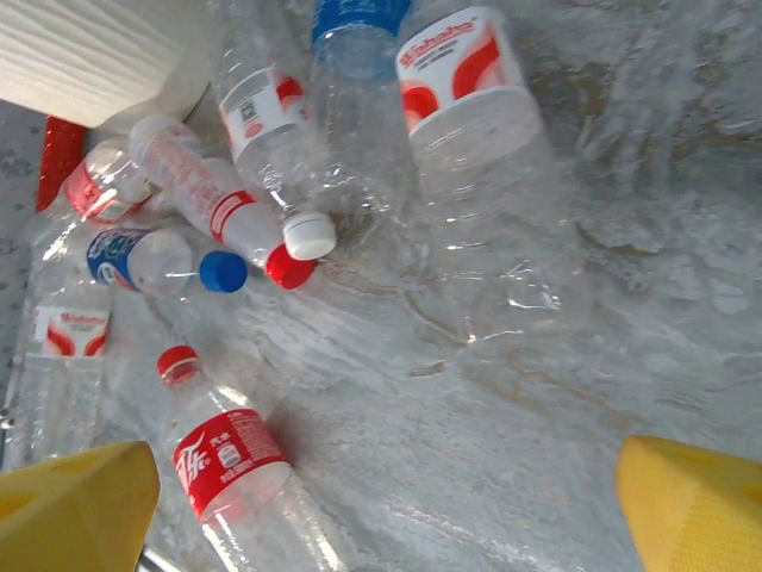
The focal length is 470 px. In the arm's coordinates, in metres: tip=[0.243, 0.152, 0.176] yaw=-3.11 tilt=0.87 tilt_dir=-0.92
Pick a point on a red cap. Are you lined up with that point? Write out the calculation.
Red cap: pixel (289, 273)
Going straight down, the gripper lands at: (579, 420)
Gap right in the picture ≈ -0.170 m
Gap up in the picture ≈ 0.096 m
Picture right, in the arm's axes = (cos(yaw), sin(yaw)) = (cos(-3.11), sin(-3.11)) = (-1.000, -0.032)
Picture up, in the arm's axes = (-sin(yaw), cos(yaw)) = (0.032, -1.000)
Move = gap right * picture right + gap up * picture up = -0.170 * (-1.000, -0.032) + 0.096 * (0.032, -1.000) = (0.173, -0.091) m
Target = tip + move = (0.243, 0.152) + (0.173, -0.091) = (0.416, 0.061) m
Distance to move = sqrt(0.173^2 + (-0.091)^2) = 0.195 m
Lined up (within 0.02 m)? 0.195 >= 0.02, so no
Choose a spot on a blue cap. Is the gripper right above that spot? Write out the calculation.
Blue cap: pixel (223, 271)
Going straight down, the gripper lands at: (579, 420)
Gap right in the picture ≈ -0.219 m
Gap up in the picture ≈ 0.103 m
Picture right, in the arm's axes = (cos(yaw), sin(yaw)) = (cos(-3.11), sin(-3.11)) = (-1.000, -0.032)
Picture up, in the arm's axes = (-sin(yaw), cos(yaw)) = (0.032, -1.000)
Move = gap right * picture right + gap up * picture up = -0.219 * (-1.000, -0.032) + 0.103 * (0.032, -1.000) = (0.222, -0.096) m
Target = tip + move = (0.243, 0.152) + (0.222, -0.096) = (0.465, 0.056) m
Distance to move = sqrt(0.222^2 + (-0.096)^2) = 0.242 m
Lined up (within 0.02 m)? 0.242 >= 0.02, so no
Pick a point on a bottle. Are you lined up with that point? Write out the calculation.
Bottle: pixel (210, 196)
Going straight down, the gripper lands at: (579, 420)
Gap right in the picture ≈ -0.223 m
Gap up in the picture ≈ 0.158 m
Picture right, in the arm's axes = (cos(yaw), sin(yaw)) = (cos(-3.11), sin(-3.11)) = (-1.000, -0.032)
Picture up, in the arm's axes = (-sin(yaw), cos(yaw)) = (0.032, -1.000)
Move = gap right * picture right + gap up * picture up = -0.223 * (-1.000, -0.032) + 0.158 * (0.032, -1.000) = (0.228, -0.151) m
Target = tip + move = (0.243, 0.152) + (0.228, -0.151) = (0.471, 0.001) m
Distance to move = sqrt(0.228^2 + (-0.151)^2) = 0.273 m
Lined up (within 0.02 m)? 0.273 >= 0.02, so no
